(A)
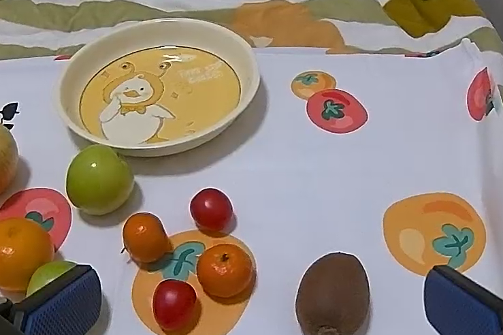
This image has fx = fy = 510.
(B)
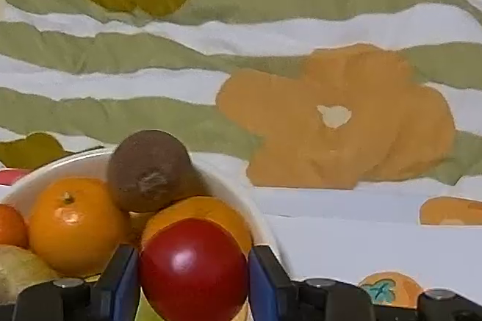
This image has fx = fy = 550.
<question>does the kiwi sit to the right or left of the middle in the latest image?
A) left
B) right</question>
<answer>A) left</answer>
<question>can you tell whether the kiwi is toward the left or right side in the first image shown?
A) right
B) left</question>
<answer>A) right</answer>
